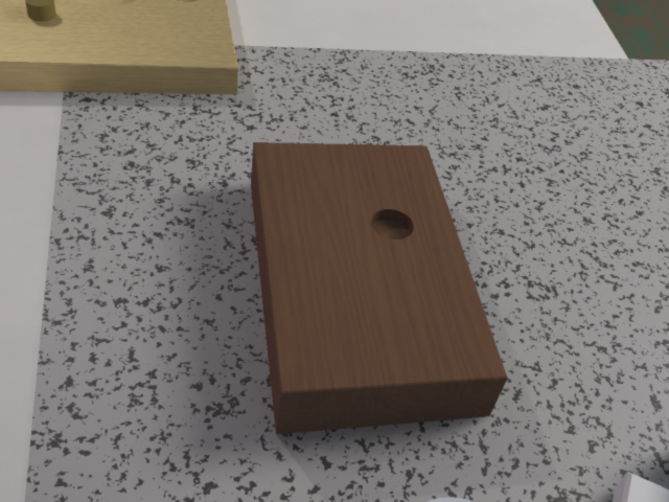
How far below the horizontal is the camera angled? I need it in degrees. 45
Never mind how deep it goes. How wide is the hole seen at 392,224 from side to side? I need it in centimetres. 1.8
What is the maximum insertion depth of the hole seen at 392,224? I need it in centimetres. 0.6
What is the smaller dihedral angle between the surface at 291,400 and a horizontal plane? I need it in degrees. 90
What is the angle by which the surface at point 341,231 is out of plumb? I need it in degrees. 90
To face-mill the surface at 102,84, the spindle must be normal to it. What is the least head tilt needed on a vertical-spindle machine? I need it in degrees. 90
